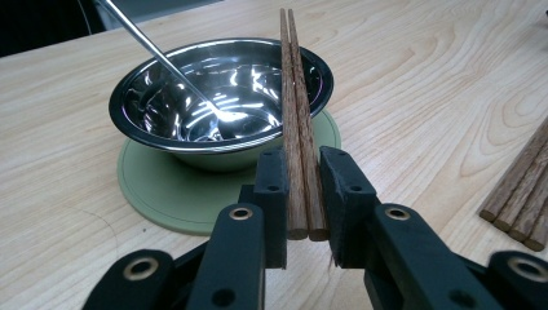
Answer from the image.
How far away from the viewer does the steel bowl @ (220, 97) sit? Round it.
From where the picture was taken, the steel bowl @ (220, 97) is about 22 cm away.
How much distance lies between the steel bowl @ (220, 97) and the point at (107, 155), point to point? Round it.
Taking depth into account, the steel bowl @ (220, 97) and the point at (107, 155) are 9 cm apart.
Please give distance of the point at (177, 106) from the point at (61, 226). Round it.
The segment joining the point at (177, 106) and the point at (61, 226) has a length of 10 cm.
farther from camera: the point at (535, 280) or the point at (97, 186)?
Between the point at (535, 280) and the point at (97, 186), the object deeper in the scene is the point at (97, 186).
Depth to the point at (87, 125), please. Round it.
The range from the camera to the point at (87, 125) is 23 cm.
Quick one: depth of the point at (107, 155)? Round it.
From where the picture was taken, the point at (107, 155) is about 21 cm away.
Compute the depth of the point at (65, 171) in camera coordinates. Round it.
The point at (65, 171) appears at a camera distance of 20 cm.
